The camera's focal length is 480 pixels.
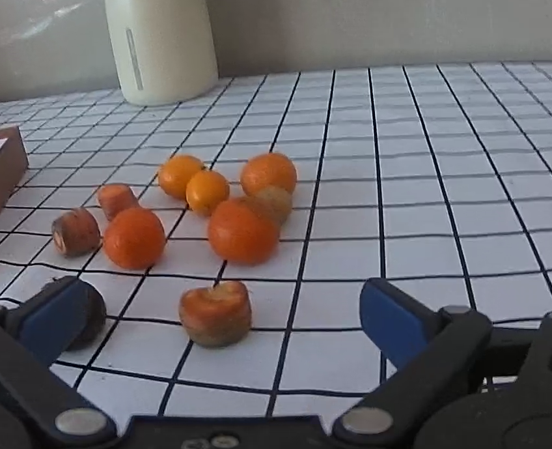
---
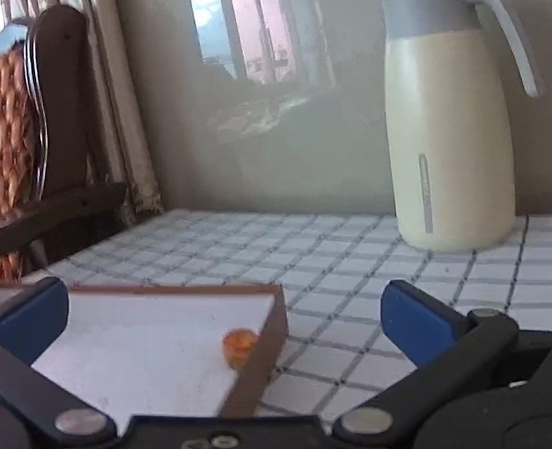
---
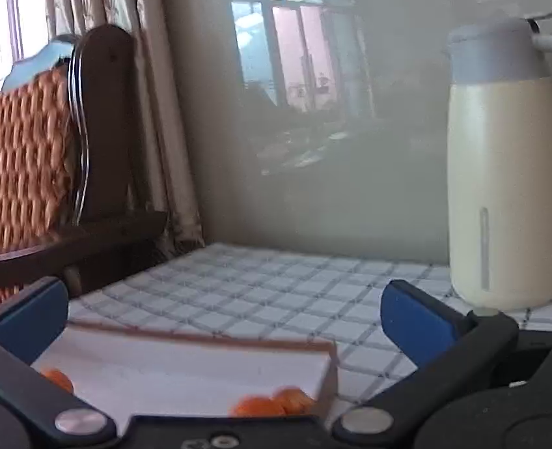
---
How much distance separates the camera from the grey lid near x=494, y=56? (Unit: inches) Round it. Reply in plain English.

In this image, the depth of the grey lid near x=494, y=56 is roughly 15 in.

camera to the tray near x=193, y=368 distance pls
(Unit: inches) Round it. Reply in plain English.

The tray near x=193, y=368 appears at a camera distance of 15 in.

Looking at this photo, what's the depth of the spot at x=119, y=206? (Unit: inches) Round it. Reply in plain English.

The spot at x=119, y=206 lies at roughly 31 in from the camera.

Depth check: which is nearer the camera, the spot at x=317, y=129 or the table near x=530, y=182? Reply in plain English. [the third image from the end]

For the spot at x=317, y=129 versus the table near x=530, y=182, closer to the camera is the table near x=530, y=182.

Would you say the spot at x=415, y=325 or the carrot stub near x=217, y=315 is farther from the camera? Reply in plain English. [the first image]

Of the spot at x=415, y=325 and the carrot stub near x=217, y=315, the one sitting further away is the carrot stub near x=217, y=315.

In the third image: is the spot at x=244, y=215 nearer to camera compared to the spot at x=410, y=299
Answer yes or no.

no

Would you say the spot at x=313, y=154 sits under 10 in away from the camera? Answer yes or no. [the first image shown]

no

